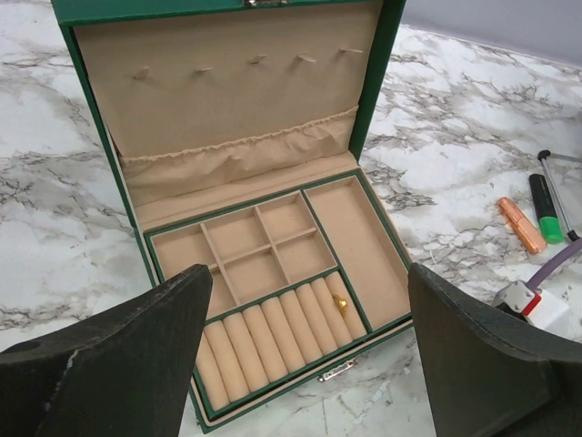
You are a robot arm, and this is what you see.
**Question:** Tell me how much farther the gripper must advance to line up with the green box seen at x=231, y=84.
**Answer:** 18.4 cm forward.

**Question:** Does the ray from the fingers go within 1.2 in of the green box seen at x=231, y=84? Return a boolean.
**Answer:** False

